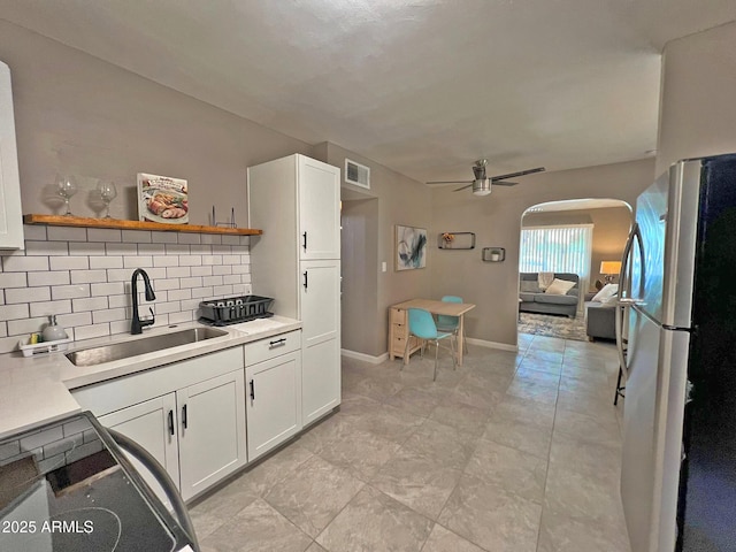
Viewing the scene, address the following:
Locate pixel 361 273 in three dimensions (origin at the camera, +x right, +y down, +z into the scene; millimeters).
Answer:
(-78, -35, 3832)

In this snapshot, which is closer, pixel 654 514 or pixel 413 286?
pixel 654 514

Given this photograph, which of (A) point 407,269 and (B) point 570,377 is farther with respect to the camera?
(A) point 407,269

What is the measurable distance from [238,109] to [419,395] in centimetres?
284

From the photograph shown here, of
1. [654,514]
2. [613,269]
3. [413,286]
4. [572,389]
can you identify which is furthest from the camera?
[613,269]

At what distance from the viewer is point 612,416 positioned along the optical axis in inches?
102

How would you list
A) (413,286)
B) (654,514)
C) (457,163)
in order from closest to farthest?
(654,514) < (457,163) < (413,286)

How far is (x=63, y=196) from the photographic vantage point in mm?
1550

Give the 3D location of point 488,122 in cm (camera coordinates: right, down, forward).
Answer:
(97, -124, 251)

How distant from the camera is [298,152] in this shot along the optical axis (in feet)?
9.45

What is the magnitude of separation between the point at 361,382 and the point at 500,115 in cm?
273

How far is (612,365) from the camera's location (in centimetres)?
375

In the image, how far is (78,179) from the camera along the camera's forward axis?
1663 millimetres

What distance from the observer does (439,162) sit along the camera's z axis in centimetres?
361

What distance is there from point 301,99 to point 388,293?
239 centimetres

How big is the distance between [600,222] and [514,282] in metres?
4.29

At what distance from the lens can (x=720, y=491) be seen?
976 mm

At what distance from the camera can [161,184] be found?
6.00 feet

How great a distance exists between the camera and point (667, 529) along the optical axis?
104 centimetres

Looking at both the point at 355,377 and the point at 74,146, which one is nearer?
the point at 74,146

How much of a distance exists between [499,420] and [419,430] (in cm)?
69

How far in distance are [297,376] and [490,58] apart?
2.29 metres

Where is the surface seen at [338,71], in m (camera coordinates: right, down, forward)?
(-0.17, -1.20, 1.83)
